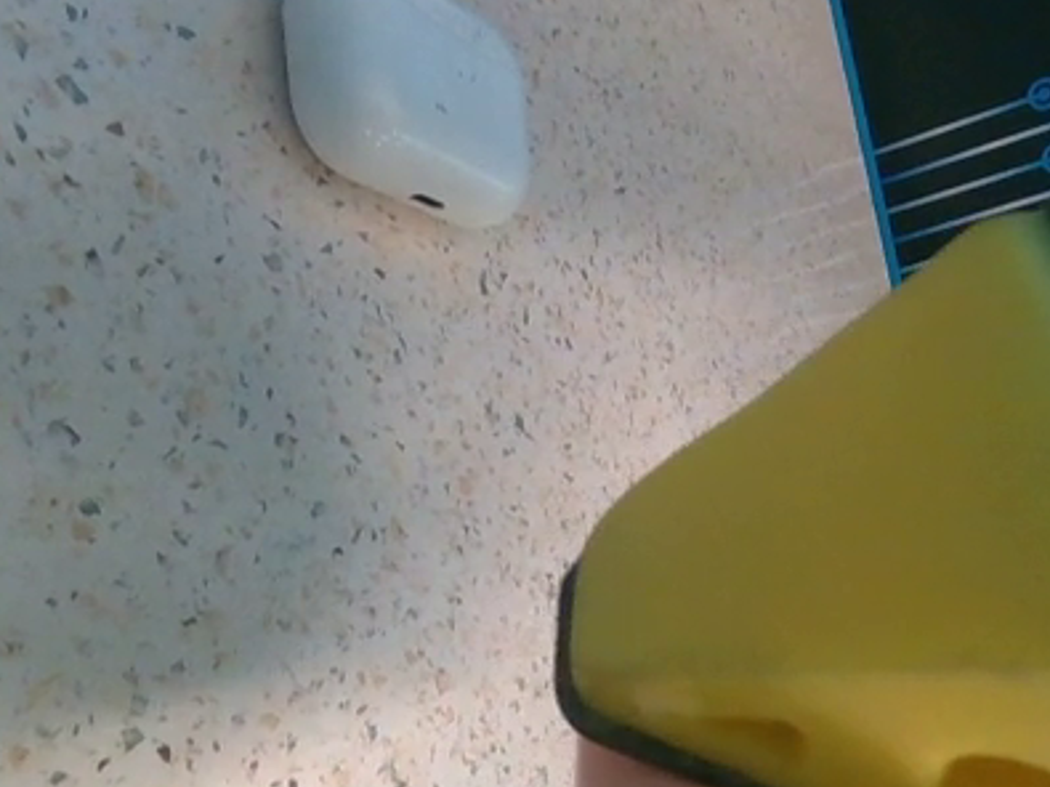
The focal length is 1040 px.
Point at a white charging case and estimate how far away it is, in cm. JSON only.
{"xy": [402, 83], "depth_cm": 18.5}
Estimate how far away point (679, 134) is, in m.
0.34
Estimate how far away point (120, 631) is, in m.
0.14
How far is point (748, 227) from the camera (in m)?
0.39
